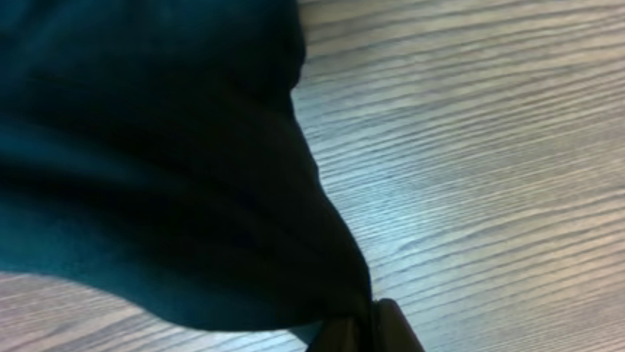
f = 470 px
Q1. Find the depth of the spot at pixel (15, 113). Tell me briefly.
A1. The camera is 23.6 centimeters from the spot at pixel (15, 113).

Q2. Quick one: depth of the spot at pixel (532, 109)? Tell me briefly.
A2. About 26.5 centimeters.

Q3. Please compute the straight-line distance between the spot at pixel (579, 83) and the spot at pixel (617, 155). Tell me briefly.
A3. ~6.2 centimeters

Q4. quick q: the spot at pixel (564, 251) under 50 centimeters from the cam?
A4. yes

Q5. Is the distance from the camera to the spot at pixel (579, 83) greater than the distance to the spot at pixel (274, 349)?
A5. no

